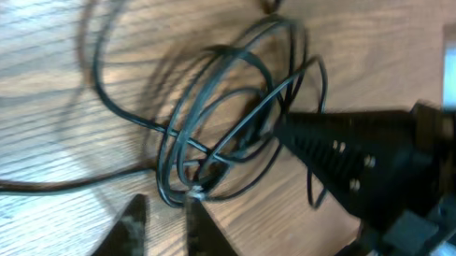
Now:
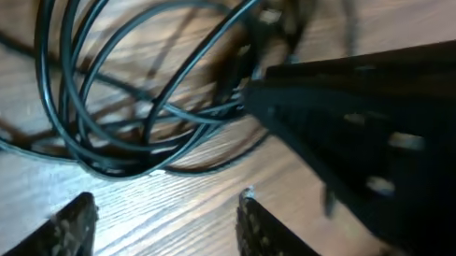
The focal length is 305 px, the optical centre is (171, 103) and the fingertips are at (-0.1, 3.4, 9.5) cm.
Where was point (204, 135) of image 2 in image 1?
[227, 172]
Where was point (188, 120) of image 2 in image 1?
[221, 161]
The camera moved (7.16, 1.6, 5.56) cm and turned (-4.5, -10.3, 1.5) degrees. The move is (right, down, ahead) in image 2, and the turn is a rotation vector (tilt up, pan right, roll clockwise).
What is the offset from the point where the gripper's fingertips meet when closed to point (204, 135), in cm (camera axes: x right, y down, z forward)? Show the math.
In image 1: (227, 172)
Lens distortion: small
Corrected for the turn = (227, 172) rotated by (4.5, 10.3, -1.5) degrees = (287, 148)
Shift in x = 287 - 204 = 83 px
Pixels from centre = 287 - 171 = 116 px
Depth = (focal length * move right - pixels from centre * move ahead) / shift = (305 * 7.16 - 116 * 5.56) / 83 = (2183.8 - 644.96) / 83 = 1538.84 / 83 = 18.5 cm
Right of the camera = (x - centre x) * depth / focal length = (204 - 171) * 18.5 / 305 = 2.0 cm
Down from the camera = (y - centre y) * depth / focal length = (135 - 103) * 18.5 / 305 = 1.9 cm
Offset = (right, down, depth) - fingertips = (2.0, 1.9, 18.5) - (-0.1, 3.4, 9.5) = (2.1, -1.5, 9.0) cm
Would closing now pinch that exact spot? no
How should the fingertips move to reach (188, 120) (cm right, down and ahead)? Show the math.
In image 1: (221, 161)
Lens distortion: small
Corrected for the turn = (221, 161) rotated by (4.5, 10.3, -1.5) degrees = (280, 136)
Shift in x = 280 - 188 = 92 px
Pixels from centre = 280 - 171 = 109 px
Depth = (focal length * move right - pixels from centre * move ahead) / shift = (305 * 7.16 - 109 * 5.56) / 92 = (2183.8 - 606.04) / 92 = 1577.76 / 92 = 17.1 cm
Right of the camera = (x - centre x) * depth / focal length = (188 - 171) * 17.1 / 305 = 1.0 cm
Down from the camera = (y - centre y) * depth / focal length = (120 - 103) * 17.1 / 305 = 1.0 cm
Offset = (right, down, depth) - fingertips = (1.0, 1.0, 17.1) - (-0.1, 3.4, 9.5) = (1.1, -2.4, 7.6) cm
Would closing now pinch that exact spot? no
